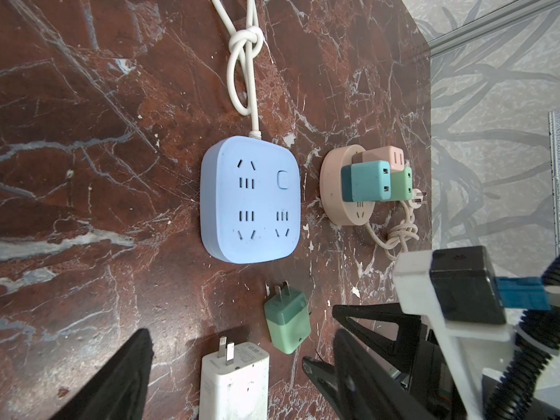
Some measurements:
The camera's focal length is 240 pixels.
pointing line of jaws within 0.04 m of the white square adapter at (250, 175)
True or false? True
gripper pushed 0.21 m where it points... still short of the white square adapter at (250, 175)? True or false? False
